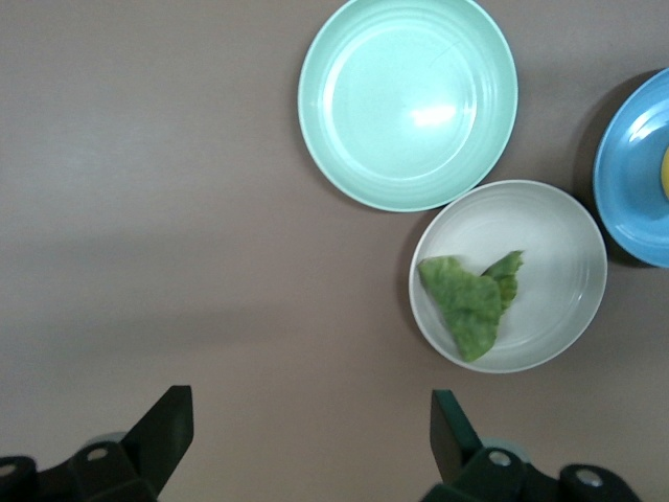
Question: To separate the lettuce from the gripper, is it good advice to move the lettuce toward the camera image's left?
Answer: No.

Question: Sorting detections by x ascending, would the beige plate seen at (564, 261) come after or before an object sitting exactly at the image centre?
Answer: After.

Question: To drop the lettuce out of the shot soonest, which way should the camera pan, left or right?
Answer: Left.

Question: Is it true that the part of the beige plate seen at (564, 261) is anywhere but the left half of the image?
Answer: Yes.

